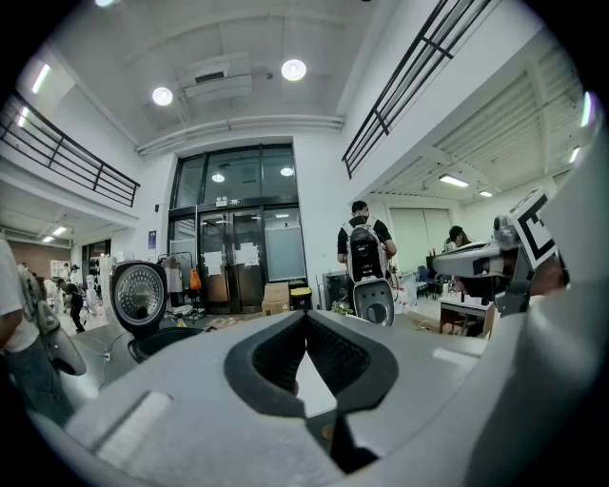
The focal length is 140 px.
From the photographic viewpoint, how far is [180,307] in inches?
100.67

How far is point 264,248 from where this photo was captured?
320.2 cm

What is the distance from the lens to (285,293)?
2.611 m

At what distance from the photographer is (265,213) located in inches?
132.55

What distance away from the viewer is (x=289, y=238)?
11.020 feet

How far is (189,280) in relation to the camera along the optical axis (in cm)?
277.9

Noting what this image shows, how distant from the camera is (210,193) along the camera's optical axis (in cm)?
327.6

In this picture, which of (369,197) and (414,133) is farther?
(369,197)

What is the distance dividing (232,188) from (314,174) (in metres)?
2.106

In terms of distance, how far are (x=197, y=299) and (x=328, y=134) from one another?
555.0cm

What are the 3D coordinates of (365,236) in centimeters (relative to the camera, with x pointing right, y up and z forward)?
(50.6, 3.9, 109.0)

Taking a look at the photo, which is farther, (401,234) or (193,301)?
(401,234)

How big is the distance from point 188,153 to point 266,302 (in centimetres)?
458.2

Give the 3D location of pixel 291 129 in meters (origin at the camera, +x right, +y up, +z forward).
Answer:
(-0.302, 3.120, 3.413)

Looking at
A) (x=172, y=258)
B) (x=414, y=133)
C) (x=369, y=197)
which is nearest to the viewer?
(x=414, y=133)

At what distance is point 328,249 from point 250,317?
7.328 feet

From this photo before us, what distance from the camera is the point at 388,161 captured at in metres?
1.794

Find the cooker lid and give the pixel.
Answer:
(138, 296)
